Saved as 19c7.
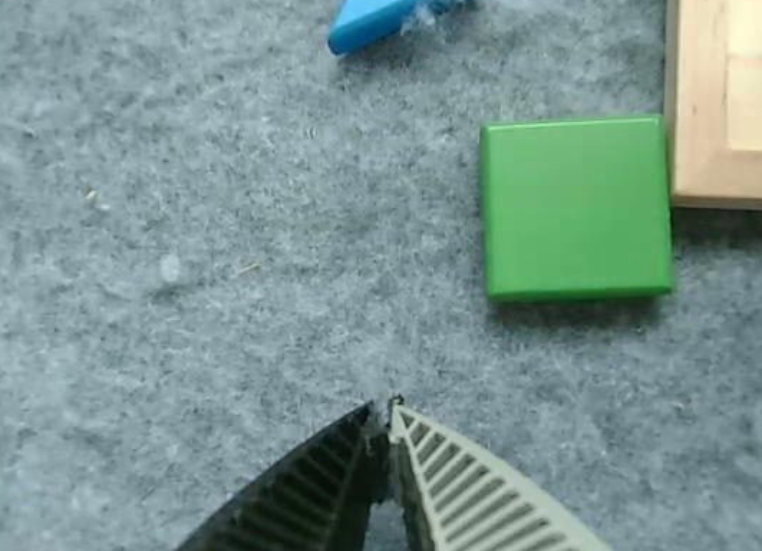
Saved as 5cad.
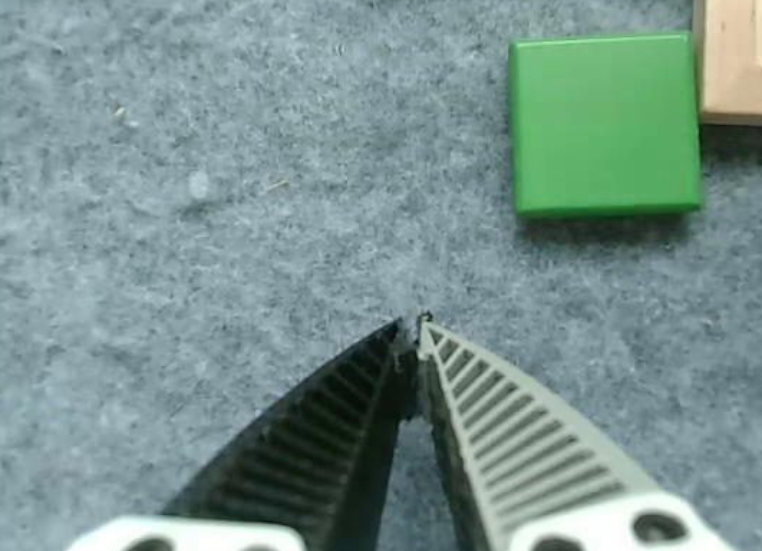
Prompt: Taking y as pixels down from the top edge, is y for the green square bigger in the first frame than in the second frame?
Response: Yes

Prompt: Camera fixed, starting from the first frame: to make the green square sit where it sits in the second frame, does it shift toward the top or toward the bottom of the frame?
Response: Toward the top

